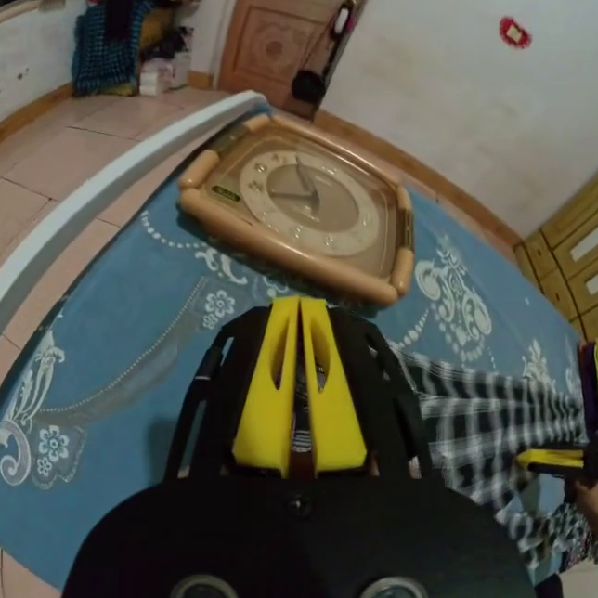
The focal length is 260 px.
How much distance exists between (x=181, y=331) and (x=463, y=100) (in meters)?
2.89

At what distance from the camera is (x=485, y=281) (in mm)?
695

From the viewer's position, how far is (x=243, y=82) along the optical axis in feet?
7.02

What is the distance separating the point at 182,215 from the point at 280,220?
180 mm

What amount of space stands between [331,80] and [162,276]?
2674 mm

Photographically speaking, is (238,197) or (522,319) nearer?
(238,197)

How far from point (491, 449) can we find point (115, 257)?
2.698 feet

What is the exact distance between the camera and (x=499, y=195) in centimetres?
230.0

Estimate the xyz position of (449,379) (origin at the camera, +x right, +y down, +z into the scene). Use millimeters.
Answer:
(313, 164, 473)

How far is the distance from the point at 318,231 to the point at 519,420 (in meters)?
0.70

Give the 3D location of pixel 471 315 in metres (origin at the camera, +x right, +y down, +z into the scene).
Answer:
(0.448, 0.039, 0.593)

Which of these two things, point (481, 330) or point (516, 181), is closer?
point (481, 330)

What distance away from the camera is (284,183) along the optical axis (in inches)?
20.71

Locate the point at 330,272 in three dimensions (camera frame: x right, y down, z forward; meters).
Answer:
(0.048, -0.041, 0.402)

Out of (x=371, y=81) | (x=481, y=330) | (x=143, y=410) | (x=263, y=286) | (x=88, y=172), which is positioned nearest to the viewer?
(x=143, y=410)

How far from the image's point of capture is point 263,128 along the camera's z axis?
562mm

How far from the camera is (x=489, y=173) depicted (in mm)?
2162

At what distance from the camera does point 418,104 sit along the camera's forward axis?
6.345 feet

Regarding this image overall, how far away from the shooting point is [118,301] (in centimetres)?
32.7

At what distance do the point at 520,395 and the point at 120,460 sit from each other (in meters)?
0.88

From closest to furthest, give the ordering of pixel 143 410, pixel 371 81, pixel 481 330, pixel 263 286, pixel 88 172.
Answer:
pixel 143 410 < pixel 263 286 < pixel 481 330 < pixel 88 172 < pixel 371 81

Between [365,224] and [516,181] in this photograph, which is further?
[516,181]

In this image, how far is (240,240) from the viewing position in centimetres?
39.7
